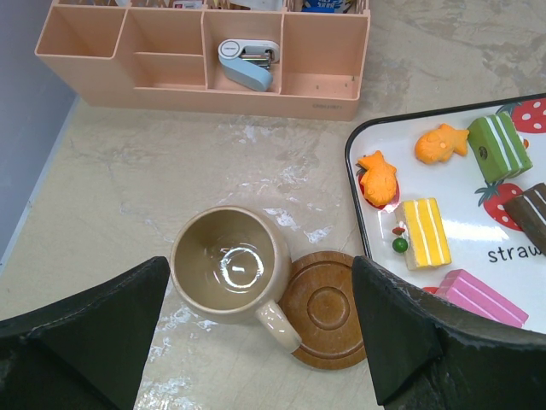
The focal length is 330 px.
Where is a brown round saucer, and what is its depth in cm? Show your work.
Position in the image: (317, 302)
Edge pixels: (312, 254), (328, 368)
Apparent size = √((328 − 312)² + (368 − 254)²) = 115 px
Physical size ≈ 10.5 cm
Distance = focal length × physical size ÷ apparent size = 330 × 10.5 ÷ 115 = 30.1 cm
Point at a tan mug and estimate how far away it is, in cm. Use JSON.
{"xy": [230, 255], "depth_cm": 33.5}
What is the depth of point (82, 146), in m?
0.394
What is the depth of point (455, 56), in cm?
39.6
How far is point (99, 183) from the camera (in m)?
0.379
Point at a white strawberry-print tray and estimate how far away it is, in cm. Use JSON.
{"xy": [490, 247], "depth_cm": 32.9}
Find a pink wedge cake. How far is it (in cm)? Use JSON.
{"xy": [461, 289], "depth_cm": 29.2}
